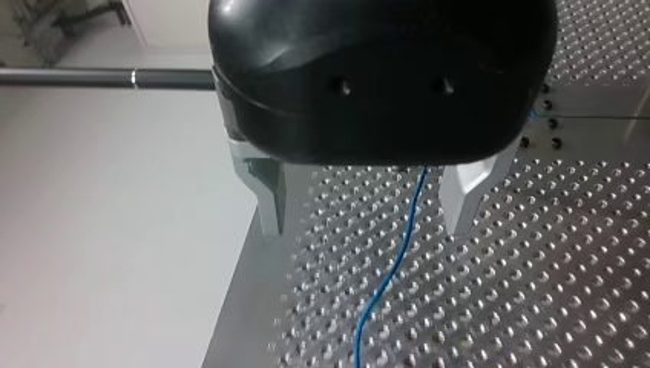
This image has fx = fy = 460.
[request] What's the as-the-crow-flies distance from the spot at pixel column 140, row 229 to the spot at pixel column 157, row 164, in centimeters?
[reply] Looks like 26.7 centimeters.
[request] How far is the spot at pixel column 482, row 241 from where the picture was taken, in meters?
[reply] Approximately 0.397 meters.
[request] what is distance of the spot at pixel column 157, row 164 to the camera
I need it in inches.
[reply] The camera is 61.4 inches from the spot at pixel column 157, row 164.
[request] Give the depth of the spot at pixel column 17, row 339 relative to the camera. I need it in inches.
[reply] 46.7 inches from the camera.
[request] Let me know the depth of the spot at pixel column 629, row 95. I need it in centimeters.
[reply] Its depth is about 50.2 centimeters.
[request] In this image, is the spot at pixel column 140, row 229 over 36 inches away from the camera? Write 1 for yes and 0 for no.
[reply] 1
